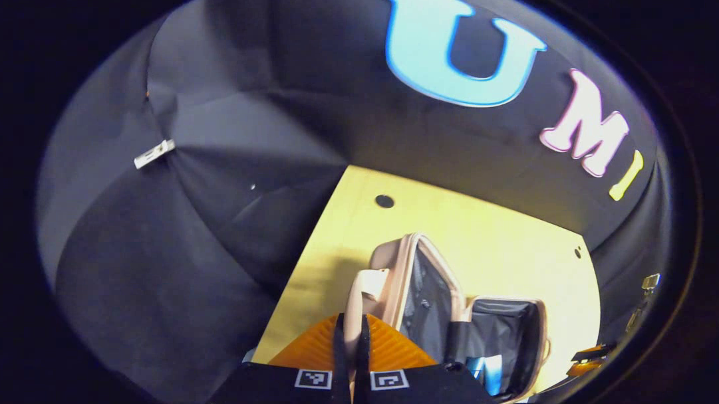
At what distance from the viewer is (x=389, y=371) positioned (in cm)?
6.1

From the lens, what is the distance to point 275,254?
55.2cm

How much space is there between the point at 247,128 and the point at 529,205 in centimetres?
94.9

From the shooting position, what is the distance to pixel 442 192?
26.58 inches

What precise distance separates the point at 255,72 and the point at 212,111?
0.507 ft

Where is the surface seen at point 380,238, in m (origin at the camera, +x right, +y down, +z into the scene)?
(0.051, 0.100, 0.511)

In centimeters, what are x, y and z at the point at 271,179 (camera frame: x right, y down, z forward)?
(-27.4, -8.5, 61.9)

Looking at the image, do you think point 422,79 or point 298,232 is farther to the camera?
point 298,232

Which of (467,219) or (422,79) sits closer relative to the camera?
(422,79)

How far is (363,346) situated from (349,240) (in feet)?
1.34

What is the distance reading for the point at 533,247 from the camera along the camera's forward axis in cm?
52.8

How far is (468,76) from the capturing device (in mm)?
336

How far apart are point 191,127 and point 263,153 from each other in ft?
0.77

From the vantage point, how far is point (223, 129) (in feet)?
1.44

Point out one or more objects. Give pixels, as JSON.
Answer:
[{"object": "suitcase", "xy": [440, 301]}]

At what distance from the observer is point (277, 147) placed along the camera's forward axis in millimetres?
565

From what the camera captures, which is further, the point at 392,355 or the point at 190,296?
the point at 190,296

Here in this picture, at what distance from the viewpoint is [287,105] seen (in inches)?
19.62
